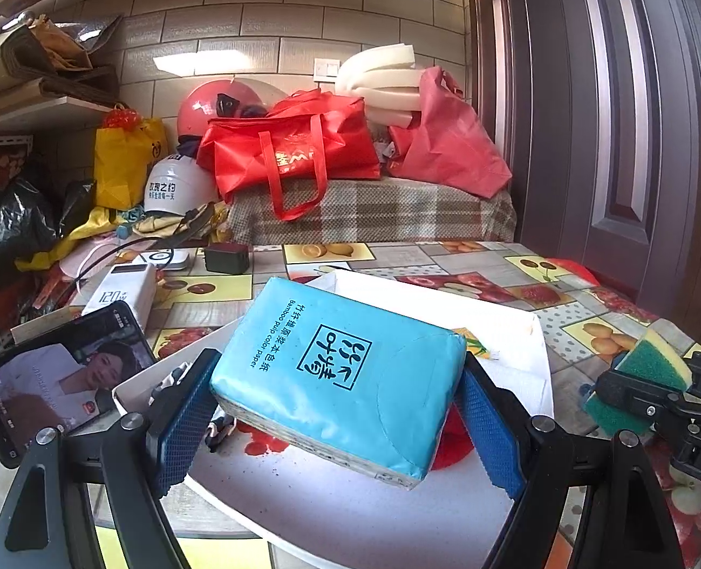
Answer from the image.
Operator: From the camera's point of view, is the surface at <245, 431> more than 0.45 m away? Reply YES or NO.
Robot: NO
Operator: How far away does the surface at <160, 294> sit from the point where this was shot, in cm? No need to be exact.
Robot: 40 cm
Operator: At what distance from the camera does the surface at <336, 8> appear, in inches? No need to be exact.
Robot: 33 in
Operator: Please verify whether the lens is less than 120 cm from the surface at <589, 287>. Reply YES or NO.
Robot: YES
